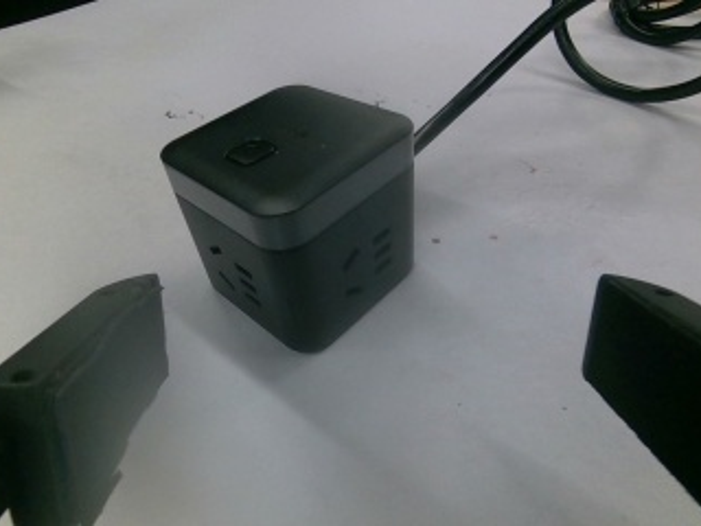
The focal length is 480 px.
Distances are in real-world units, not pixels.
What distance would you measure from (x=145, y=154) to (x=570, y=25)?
29.2 cm

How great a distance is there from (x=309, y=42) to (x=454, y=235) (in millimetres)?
243

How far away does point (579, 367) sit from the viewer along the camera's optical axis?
0.141 meters

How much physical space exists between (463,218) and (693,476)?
0.433ft

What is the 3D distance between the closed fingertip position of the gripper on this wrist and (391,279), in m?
0.053

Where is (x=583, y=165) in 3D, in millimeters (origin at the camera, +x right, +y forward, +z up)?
(102, 213, 43)

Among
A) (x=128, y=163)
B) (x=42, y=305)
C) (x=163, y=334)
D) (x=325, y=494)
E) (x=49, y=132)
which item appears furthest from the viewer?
(x=49, y=132)

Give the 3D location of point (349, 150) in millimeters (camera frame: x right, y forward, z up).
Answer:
(0, 130, 31)

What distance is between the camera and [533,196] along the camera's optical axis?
200mm

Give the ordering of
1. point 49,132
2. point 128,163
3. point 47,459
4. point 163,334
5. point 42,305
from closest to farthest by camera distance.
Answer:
point 47,459, point 163,334, point 42,305, point 128,163, point 49,132

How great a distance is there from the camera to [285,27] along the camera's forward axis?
390 millimetres

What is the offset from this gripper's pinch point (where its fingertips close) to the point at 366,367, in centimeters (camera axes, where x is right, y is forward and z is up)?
(0.1, 3.5, -2.6)

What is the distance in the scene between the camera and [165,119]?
0.951 feet

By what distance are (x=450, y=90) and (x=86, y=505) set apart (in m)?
0.268

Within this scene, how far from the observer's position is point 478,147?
0.757 ft

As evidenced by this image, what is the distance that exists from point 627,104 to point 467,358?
0.182 metres

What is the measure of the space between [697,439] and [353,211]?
0.088 metres

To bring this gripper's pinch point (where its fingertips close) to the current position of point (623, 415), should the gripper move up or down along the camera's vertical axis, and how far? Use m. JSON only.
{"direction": "down", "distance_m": 0.021}

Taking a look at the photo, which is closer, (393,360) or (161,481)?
(161,481)

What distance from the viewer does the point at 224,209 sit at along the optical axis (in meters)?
0.127

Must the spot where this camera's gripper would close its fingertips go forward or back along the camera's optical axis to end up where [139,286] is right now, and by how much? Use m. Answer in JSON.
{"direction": "back", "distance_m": 0.027}

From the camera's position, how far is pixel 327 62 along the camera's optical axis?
0.328 meters

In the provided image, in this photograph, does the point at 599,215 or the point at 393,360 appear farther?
the point at 599,215

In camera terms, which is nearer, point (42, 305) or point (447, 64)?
point (42, 305)

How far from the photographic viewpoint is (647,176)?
20.3cm

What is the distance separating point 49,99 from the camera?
333 millimetres

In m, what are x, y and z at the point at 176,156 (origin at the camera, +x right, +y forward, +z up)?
(-0.052, 0.139, 0.032)
